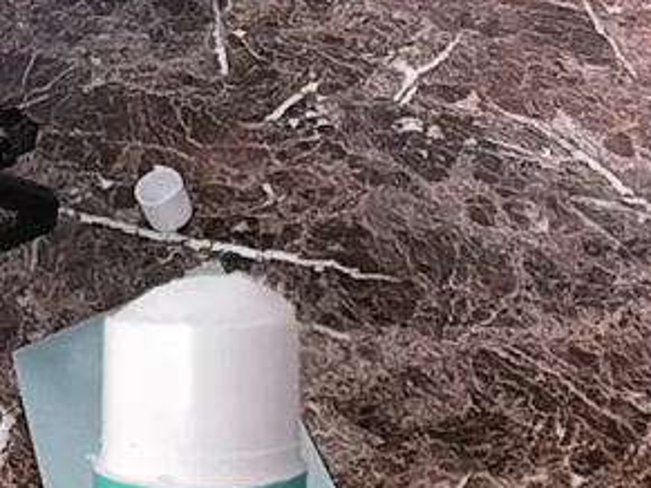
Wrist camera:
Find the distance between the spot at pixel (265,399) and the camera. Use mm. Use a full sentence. The estimated depth of the spot at pixel (265,399) from the camera is 77 millimetres.
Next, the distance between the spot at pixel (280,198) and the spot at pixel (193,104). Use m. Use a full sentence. As the crow flies, the spot at pixel (280,198) to the spot at pixel (193,104) is 0.099 metres.
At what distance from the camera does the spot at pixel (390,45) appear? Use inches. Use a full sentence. The distance between the lens and the spot at pixel (390,45) is 17.6 inches.
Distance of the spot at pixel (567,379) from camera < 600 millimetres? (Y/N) Y
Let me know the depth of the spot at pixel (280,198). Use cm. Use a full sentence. Along the camera's viewing axis, the spot at pixel (280,198) is 38.4 centimetres out.
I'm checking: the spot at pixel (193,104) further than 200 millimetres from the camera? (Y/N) Y
